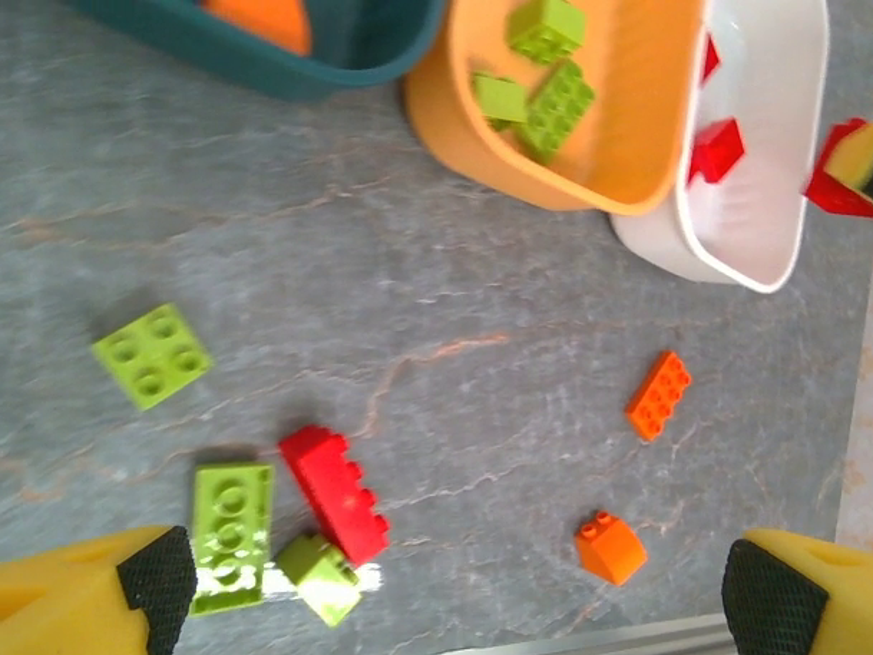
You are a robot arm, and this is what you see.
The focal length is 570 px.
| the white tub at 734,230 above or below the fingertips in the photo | above |
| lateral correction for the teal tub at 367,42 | left |
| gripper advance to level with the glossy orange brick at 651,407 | 29 centimeters |
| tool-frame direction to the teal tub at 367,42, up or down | up |
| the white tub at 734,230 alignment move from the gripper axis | right 22 centimeters and down 4 centimeters |
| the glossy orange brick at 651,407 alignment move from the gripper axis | right 14 centimeters and down 15 centimeters |
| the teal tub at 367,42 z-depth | 27 centimeters |
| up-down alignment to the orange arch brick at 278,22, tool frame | up 9 centimeters |
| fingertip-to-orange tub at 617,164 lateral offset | right 10 centimeters |
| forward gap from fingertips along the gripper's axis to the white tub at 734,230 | 38 centimeters |
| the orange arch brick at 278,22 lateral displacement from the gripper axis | left 7 centimeters |
